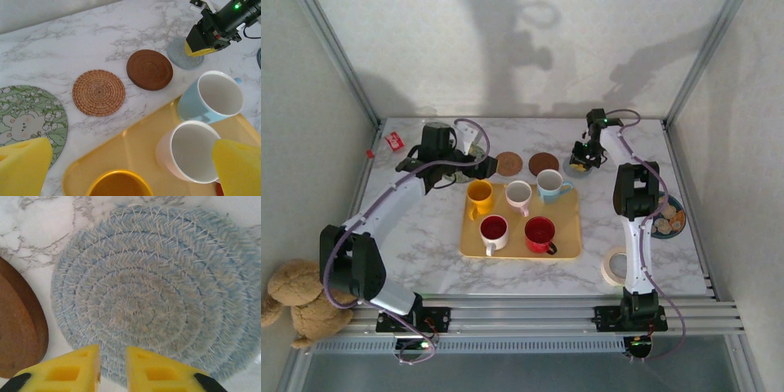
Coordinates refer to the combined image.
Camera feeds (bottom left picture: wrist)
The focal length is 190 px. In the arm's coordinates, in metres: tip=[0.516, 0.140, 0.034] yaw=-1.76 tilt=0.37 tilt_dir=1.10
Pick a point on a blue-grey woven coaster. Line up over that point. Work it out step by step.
Blue-grey woven coaster: pixel (160, 294)
Spot straight below the gripper: (121, 339)
Error right in the image ≈ 0.019 m
Error up in the image ≈ 0.030 m
Image right, in the arm's axes = (cos(yaw), sin(yaw)) = (cos(-1.76), sin(-1.76)) = (-0.188, -0.982)
Image up, in the arm's axes = (-sin(yaw), cos(yaw)) = (0.982, -0.188)
Move = error right × image right + error up × image up = 0.019 × (-0.188, -0.982) + 0.030 × (0.982, -0.188) = (0.026, -0.024) m
Goal = tip + move = (0.516, 0.140) + (0.026, -0.024) = (0.542, 0.116) m
Distance to move = √(0.026² + (-0.024)²) = 0.035 m
Lined up to begin with (within 0.02 m)? 0.035 ≥ 0.02, so no
